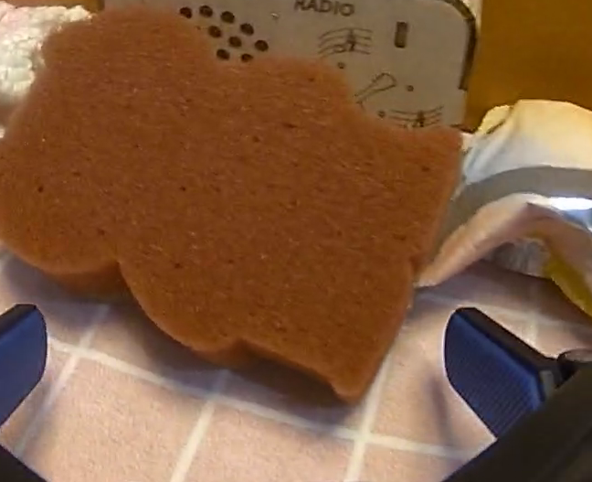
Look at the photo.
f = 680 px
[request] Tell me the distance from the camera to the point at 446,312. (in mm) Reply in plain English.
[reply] About 187 millimeters.
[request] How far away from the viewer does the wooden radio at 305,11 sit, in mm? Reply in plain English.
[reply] The wooden radio at 305,11 sits about 180 millimeters away.
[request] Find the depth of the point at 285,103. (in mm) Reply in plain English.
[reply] Approximately 158 millimeters.
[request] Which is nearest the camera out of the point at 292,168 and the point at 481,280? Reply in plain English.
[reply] It's the point at 292,168.
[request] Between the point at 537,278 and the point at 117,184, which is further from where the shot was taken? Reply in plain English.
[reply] Farther: the point at 537,278
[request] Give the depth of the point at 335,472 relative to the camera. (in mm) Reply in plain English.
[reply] Approximately 155 millimeters.
